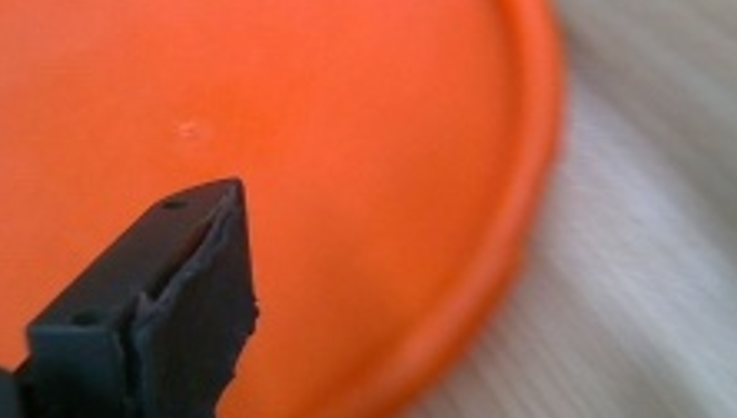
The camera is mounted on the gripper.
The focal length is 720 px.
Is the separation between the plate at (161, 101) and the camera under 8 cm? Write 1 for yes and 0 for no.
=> 0
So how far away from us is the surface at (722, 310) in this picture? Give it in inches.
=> about 4.8 in
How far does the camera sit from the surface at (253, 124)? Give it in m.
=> about 0.142 m
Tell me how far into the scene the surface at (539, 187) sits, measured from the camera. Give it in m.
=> about 0.119 m
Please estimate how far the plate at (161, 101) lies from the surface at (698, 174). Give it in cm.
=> about 10.7 cm
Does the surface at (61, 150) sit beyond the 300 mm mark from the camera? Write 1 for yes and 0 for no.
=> 0
